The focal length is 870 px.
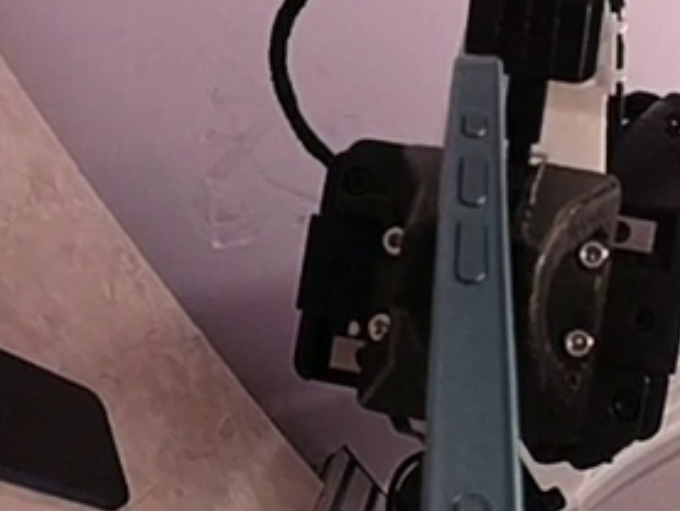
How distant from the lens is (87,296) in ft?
1.721

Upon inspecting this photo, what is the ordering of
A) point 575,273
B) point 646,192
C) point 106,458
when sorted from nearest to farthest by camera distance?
point 575,273, point 646,192, point 106,458

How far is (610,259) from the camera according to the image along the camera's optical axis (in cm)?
20.0

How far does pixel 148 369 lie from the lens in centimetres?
53.0

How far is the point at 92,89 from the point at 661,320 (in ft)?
1.964

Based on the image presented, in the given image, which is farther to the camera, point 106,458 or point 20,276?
point 20,276

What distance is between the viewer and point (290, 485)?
58.7cm

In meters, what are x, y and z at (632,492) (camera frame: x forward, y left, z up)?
(0.687, -0.244, -0.201)

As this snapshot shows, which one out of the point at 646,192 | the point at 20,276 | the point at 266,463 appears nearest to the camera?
the point at 646,192

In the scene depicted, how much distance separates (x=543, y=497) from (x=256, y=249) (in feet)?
1.126

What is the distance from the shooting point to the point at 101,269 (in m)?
0.565

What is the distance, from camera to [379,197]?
0.210 m

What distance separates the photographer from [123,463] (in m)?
0.437

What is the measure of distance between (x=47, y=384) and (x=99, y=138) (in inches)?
13.67

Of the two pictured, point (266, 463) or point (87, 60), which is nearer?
point (266, 463)

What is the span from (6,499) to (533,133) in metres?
0.263

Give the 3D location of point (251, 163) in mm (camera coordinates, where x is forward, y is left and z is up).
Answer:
(696, 72, 74)

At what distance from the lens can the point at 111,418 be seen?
0.456 m

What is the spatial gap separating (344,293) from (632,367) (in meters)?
0.075

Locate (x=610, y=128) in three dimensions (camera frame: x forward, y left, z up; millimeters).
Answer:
(238, -77, 37)

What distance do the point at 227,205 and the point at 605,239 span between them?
0.528 m

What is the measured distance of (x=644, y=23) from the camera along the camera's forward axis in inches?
24.99

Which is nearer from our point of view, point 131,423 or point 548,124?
point 548,124
